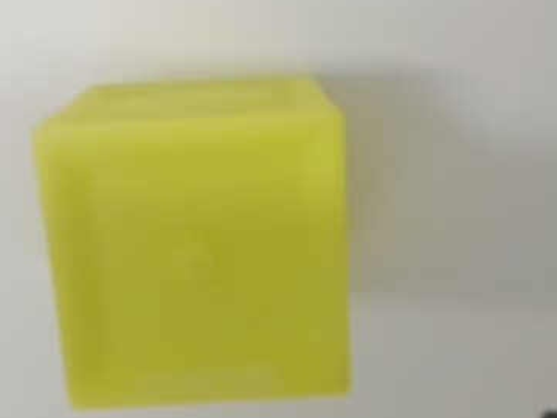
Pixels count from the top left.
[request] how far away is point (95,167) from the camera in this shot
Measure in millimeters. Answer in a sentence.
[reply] In this image, the depth of point (95,167) is roughly 136 mm.
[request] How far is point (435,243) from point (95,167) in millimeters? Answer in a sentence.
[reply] Measured in 3D, the distance from point (435,243) to point (95,167) is 95 mm.
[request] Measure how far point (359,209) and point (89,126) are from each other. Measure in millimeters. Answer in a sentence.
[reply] The actual distance between point (359,209) and point (89,126) is close to 81 mm.
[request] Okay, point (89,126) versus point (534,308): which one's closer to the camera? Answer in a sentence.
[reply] The nearer to the camera, of point (89,126) and point (534,308), is point (89,126).
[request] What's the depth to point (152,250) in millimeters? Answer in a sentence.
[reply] Point (152,250) is at a depth of 141 mm.
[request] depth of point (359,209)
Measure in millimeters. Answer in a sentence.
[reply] From the lens, point (359,209) is about 195 mm away.
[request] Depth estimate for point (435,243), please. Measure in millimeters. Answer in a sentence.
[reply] The camera sees point (435,243) at a depth of 198 mm.
